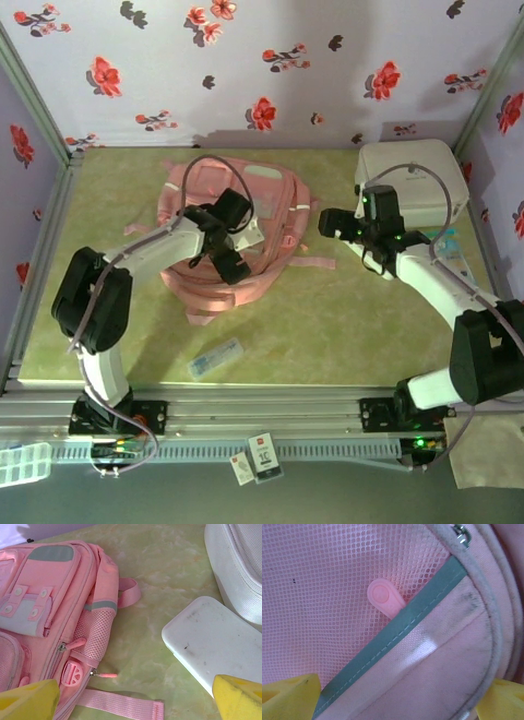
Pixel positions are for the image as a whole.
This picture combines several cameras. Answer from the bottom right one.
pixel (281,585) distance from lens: 103 mm
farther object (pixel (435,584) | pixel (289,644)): pixel (289,644)
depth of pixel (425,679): 83 mm
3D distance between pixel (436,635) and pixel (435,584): 25 mm
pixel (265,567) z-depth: 99 mm
